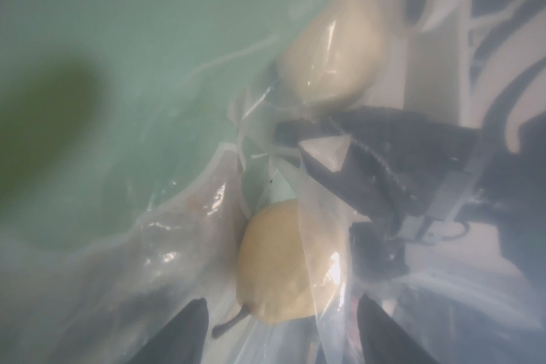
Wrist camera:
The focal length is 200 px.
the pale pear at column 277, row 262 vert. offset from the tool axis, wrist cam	Up by 7 millimetres.
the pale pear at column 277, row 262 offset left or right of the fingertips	Left by 3 millimetres.
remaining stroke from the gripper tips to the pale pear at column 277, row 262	18 millimetres.
